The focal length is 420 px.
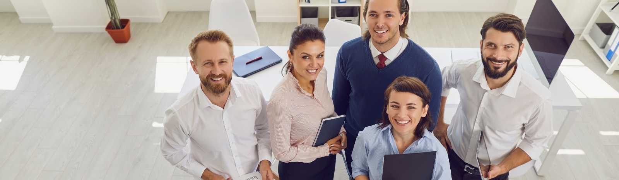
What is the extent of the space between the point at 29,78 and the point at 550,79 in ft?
16.2

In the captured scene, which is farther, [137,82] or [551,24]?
[137,82]

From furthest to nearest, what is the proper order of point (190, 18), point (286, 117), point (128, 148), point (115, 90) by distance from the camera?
1. point (190, 18)
2. point (115, 90)
3. point (128, 148)
4. point (286, 117)

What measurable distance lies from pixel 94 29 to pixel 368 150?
4625 mm

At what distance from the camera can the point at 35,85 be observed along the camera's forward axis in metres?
4.39

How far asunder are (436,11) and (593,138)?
2.67 meters

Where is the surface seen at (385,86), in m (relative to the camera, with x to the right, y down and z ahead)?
(0.38, -0.02, 2.12)

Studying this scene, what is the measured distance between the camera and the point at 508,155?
2.25 meters

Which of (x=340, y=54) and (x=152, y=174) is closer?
(x=340, y=54)

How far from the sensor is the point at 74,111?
13.2ft

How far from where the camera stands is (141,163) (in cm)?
346

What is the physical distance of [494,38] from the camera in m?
1.93

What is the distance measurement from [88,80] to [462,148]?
388 centimetres

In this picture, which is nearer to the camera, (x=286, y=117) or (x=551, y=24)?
(x=286, y=117)

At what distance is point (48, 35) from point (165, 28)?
146cm

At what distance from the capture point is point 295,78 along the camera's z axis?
2.01 meters

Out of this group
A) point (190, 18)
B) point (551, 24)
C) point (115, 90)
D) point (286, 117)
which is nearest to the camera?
point (286, 117)

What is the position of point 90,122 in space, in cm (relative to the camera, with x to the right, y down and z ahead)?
(-205, 30, 391)

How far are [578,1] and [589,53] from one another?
626mm

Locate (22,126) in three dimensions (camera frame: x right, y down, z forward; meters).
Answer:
(-2.65, 0.34, 3.86)

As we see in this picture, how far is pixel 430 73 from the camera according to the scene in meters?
2.05

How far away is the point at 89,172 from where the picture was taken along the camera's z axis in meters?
3.38

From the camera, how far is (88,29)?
5.35m
